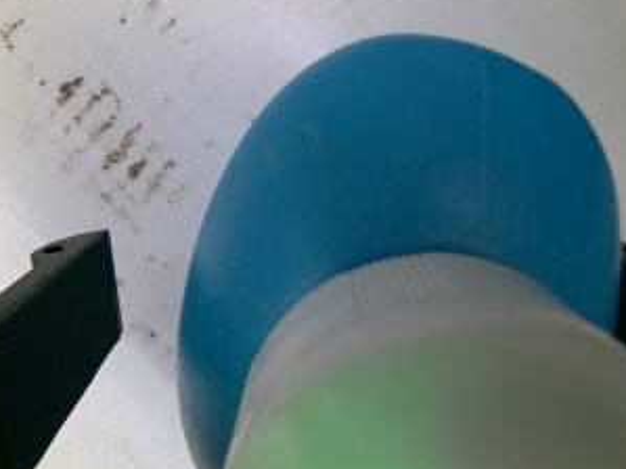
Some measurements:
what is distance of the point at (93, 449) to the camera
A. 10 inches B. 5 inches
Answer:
A. 10 inches
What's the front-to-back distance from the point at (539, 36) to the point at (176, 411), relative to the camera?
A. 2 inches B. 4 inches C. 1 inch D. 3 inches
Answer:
A. 2 inches
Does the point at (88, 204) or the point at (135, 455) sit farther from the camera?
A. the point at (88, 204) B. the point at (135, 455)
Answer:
B. the point at (135, 455)
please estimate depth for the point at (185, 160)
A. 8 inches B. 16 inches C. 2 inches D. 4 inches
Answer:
A. 8 inches
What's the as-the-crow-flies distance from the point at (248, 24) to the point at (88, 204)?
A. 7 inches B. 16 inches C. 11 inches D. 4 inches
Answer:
D. 4 inches
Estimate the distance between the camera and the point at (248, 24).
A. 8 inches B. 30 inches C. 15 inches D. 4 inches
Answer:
A. 8 inches
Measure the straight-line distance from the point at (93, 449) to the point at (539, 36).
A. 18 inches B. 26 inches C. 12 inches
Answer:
C. 12 inches
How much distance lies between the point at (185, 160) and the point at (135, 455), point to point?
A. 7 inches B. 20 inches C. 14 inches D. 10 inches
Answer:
A. 7 inches
